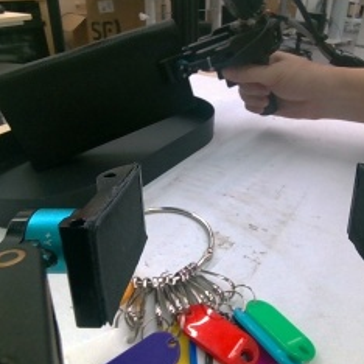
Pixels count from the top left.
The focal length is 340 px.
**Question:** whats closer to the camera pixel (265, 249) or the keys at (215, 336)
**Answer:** the keys at (215, 336)

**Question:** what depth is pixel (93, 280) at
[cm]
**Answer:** 7.5 centimeters

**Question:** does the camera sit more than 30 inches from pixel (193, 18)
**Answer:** yes

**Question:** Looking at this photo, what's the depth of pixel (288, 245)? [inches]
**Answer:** 10.1 inches

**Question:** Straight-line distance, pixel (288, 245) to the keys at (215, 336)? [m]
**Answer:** 0.108 meters

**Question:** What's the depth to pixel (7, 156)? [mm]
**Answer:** 374 millimeters

